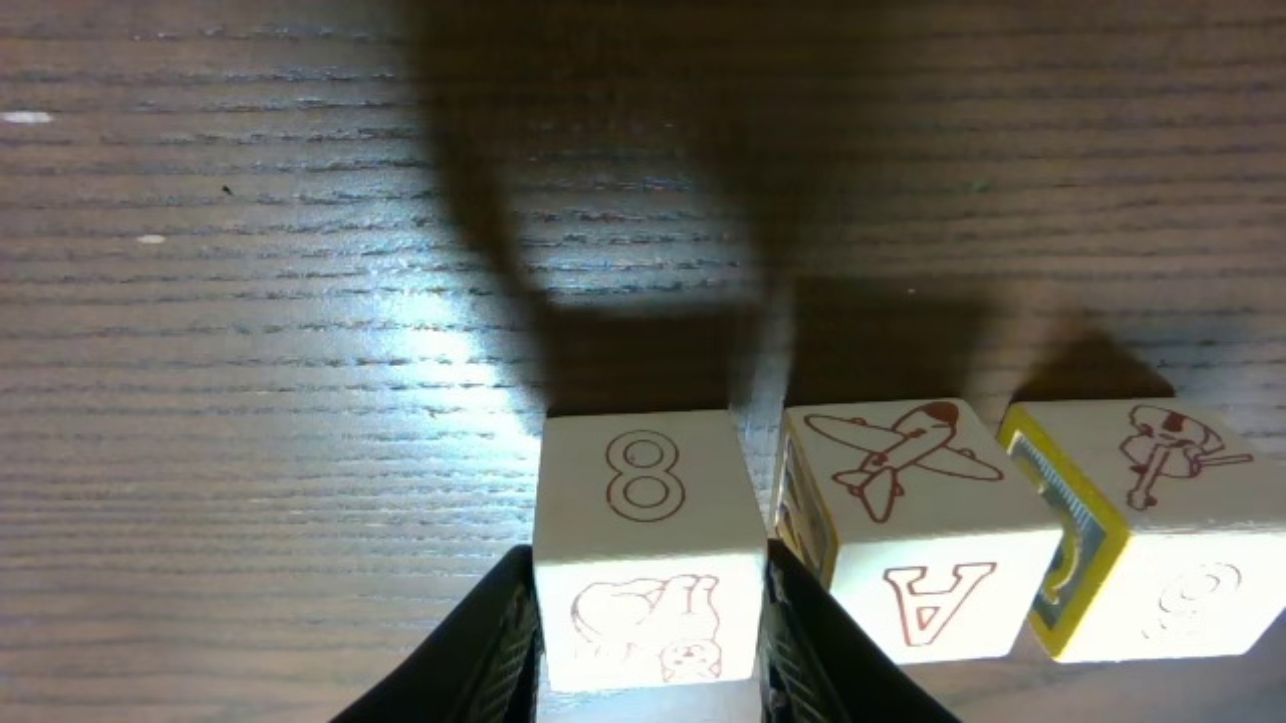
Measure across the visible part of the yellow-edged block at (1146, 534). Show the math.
Physical size ≈ 4.0 cm
Edge pixels: (1141, 401), (1151, 658)
Apparent size = sqrt((1151 - 1141)^2 + (658 - 401)^2) = 257 px
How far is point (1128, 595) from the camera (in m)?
0.091
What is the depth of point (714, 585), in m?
0.084
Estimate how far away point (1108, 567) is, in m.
0.089
